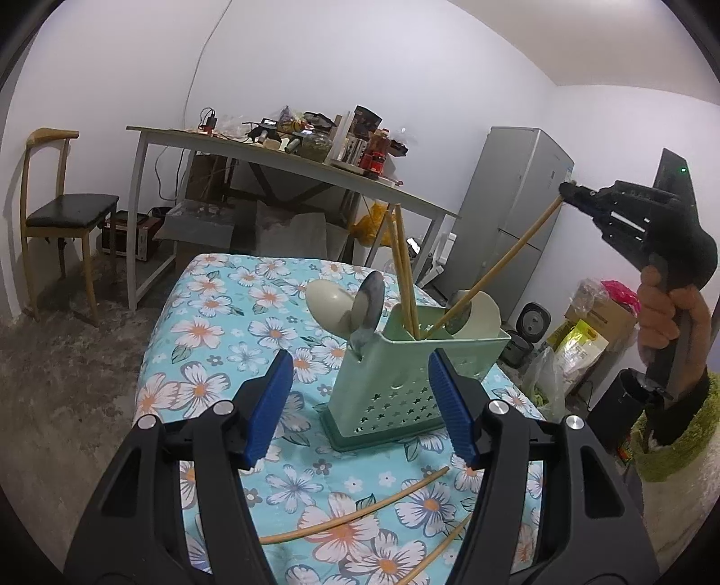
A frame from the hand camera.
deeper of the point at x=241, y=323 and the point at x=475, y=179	The point at x=475, y=179
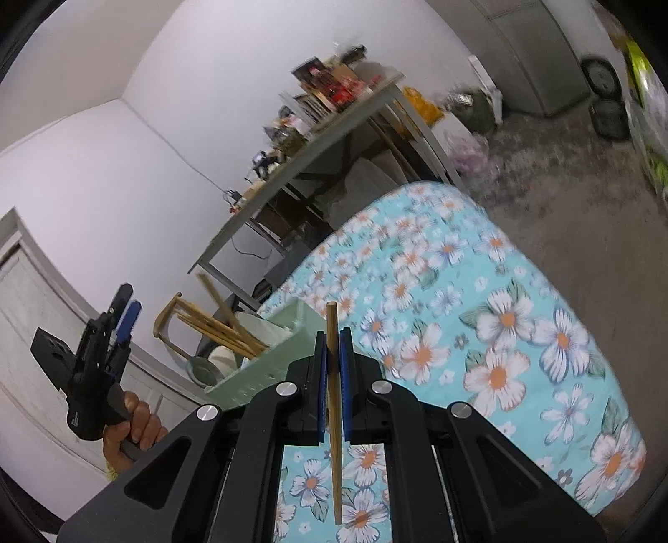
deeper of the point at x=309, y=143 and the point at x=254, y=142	The point at x=254, y=142
